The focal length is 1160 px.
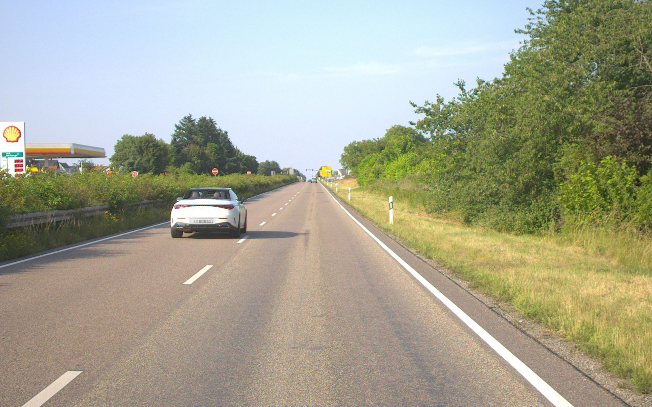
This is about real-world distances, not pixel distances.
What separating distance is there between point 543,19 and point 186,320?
36.3 meters

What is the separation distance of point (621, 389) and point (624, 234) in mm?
19539

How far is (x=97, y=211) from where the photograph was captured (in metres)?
33.4

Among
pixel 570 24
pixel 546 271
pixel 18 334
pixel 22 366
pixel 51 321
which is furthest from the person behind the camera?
pixel 570 24

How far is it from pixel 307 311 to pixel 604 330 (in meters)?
3.74

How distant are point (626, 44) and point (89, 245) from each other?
97.6 ft

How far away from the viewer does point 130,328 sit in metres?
12.1

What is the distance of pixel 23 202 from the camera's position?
1030 inches

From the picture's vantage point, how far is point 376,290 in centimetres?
1657

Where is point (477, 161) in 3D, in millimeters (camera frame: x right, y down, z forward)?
(5874, -1415, 44405)

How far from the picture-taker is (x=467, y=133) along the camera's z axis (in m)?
47.7

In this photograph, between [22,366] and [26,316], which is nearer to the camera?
[22,366]

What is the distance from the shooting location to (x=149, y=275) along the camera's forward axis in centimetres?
1889

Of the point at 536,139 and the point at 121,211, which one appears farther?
the point at 536,139

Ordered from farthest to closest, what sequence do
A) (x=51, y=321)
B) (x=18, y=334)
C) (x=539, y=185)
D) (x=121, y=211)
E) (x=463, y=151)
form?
(x=463, y=151) > (x=539, y=185) > (x=121, y=211) > (x=51, y=321) > (x=18, y=334)

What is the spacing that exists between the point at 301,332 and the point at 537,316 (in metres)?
3.14

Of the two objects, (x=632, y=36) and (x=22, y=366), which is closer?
(x=22, y=366)

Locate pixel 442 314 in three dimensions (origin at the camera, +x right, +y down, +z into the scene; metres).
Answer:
(1.38, 1.33, 13.50)

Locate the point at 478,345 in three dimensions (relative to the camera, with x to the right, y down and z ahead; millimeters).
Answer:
(1453, 1358, 10900)

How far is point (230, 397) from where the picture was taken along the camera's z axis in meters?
8.37

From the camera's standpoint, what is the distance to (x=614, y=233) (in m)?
27.5

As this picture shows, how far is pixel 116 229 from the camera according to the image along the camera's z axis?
33521 mm

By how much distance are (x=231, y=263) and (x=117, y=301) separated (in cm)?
698
